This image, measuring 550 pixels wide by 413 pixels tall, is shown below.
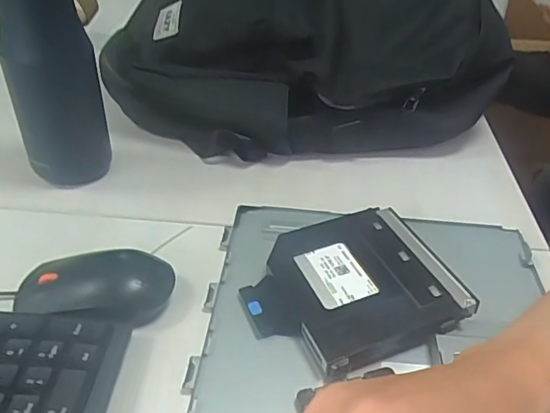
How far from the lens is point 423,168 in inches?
22.83

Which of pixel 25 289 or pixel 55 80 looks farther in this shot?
pixel 55 80

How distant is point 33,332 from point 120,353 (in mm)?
53

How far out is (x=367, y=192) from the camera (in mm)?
572

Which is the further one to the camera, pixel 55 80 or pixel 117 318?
pixel 55 80

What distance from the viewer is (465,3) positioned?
62.0cm

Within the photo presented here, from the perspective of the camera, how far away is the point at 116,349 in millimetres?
341

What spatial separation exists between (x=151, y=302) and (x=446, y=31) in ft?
1.500

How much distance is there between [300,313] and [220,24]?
12.50 inches

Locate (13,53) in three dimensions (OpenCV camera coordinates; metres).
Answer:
(-0.202, -0.118, 0.435)

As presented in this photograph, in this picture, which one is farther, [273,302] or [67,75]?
[67,75]

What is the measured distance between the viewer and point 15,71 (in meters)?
0.443

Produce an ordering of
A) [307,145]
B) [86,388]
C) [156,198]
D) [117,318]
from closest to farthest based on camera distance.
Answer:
1. [86,388]
2. [117,318]
3. [156,198]
4. [307,145]

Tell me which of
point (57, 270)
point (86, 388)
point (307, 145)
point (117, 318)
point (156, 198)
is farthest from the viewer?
point (307, 145)

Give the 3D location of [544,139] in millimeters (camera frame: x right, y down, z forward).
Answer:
(818, -204, 1500)

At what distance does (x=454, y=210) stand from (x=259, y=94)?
0.252m

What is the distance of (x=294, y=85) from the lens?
1.740ft

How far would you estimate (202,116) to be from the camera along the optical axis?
0.538 metres

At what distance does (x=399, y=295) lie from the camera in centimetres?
37.8

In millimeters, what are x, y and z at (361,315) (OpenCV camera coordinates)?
(63, 79, 364)

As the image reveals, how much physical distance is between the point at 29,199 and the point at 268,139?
0.229 metres

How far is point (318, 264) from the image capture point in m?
0.408

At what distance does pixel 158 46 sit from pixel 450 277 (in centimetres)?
37.2
